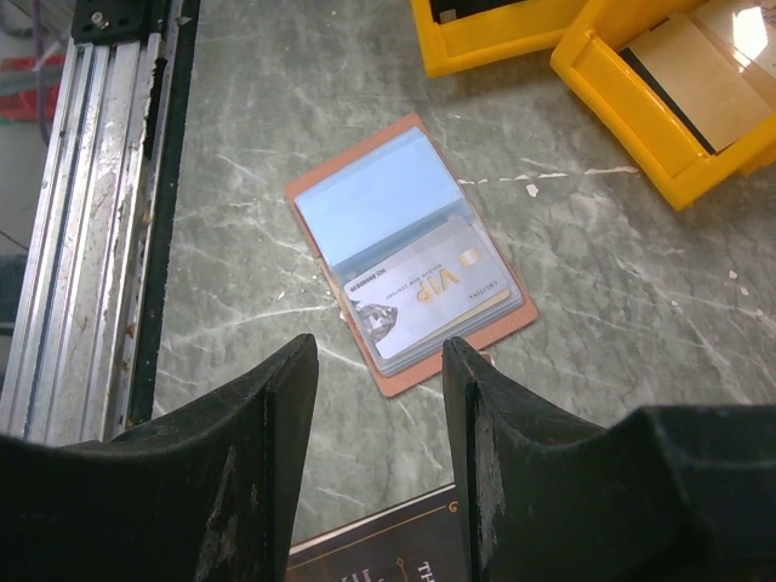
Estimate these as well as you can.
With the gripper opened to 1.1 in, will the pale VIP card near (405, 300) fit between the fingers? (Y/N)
N.
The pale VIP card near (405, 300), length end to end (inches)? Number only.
3.5
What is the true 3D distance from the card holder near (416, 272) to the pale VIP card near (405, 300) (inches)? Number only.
0.7
